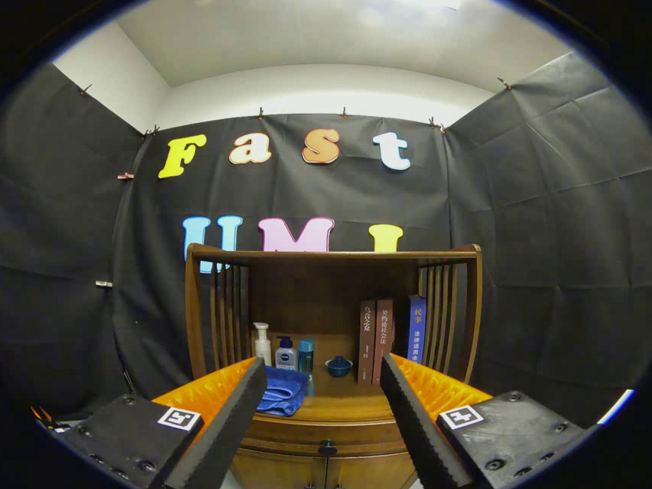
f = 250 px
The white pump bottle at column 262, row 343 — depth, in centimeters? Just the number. 60
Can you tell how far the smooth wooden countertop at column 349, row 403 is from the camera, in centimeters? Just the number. 45
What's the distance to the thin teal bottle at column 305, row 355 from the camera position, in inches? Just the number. 23
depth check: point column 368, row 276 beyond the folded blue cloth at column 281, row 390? Yes
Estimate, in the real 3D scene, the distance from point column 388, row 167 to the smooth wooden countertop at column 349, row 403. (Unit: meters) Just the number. 1.21
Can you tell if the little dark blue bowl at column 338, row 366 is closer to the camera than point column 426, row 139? Yes
